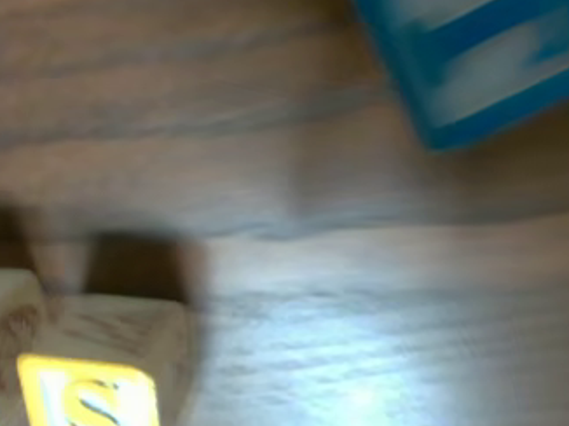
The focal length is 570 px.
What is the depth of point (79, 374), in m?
0.12
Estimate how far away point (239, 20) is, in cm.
11.5
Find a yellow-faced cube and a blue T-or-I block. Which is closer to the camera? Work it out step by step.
Yellow-faced cube: pixel (103, 371), depth ~ 12.1 cm
Blue T-or-I block: pixel (491, 35), depth ~ 8.2 cm
Depths: 8.2 < 12.1
Answer: blue T-or-I block
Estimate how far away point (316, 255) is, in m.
0.14
